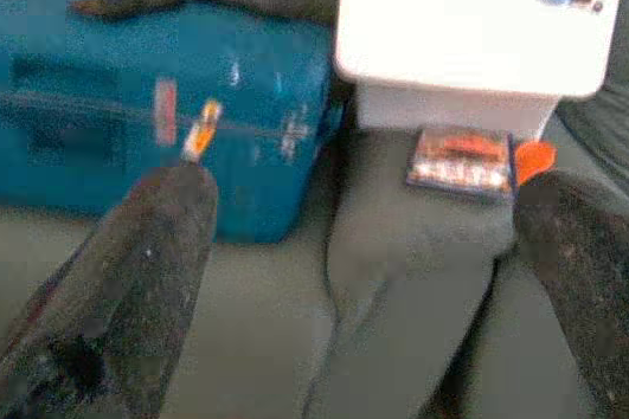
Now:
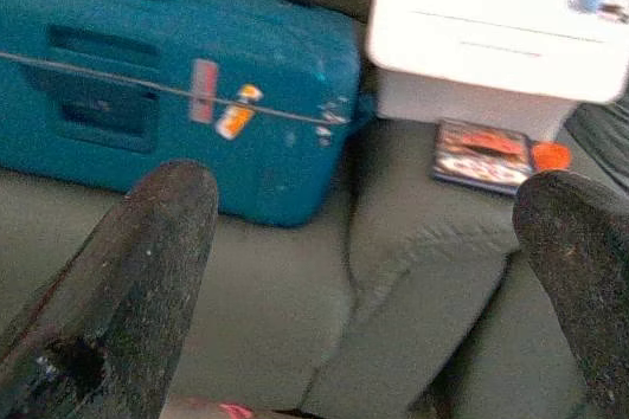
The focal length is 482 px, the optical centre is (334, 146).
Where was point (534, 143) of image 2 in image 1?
[519, 143]
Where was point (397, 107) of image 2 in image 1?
[377, 114]
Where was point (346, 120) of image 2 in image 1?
[309, 131]
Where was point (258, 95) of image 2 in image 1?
[219, 112]
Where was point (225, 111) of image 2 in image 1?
[188, 131]
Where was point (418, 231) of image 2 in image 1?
[392, 240]
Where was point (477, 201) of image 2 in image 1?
[453, 206]
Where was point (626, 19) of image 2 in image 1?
[600, 8]
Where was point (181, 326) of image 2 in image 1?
on the gripper
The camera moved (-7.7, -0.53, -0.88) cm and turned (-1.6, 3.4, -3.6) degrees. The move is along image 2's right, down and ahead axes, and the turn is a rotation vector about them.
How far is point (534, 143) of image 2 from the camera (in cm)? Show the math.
In image 1: (519, 143)
Lens distortion: small
With the camera's turn undone = (519, 143) rotated by (1.6, -3.4, 3.6) degrees = (487, 140)
Parallax in x = 487 - 534 = -47 px
Pixels from centre = 487 - 334 = 153 px
Depth = (focal length · move right - pixels from centre · move ahead) / parallax = (482 · (-7.7) - 153 · (-0.88)) / (-47) = (-3711.4 - (-134.64)) / (-47) = -3576.76 / (-47) = 76.1 cm
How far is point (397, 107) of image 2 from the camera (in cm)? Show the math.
In image 1: (377, 114)
Lens distortion: small
With the camera's turn undone = (377, 114) rotated by (1.6, -3.4, 3.6) degrees = (351, 102)
Parallax in x = 351 - 397 = -46 px
Pixels from centre = 351 - 334 = 17 px
Depth = (focal length · move right - pixels from centre · move ahead) / parallax = (482 · (-7.7) - 17 · (-0.88)) / (-46) = (-3711.4 - (-14.96)) / (-46) = -3696.44 / (-46) = 80.4 cm
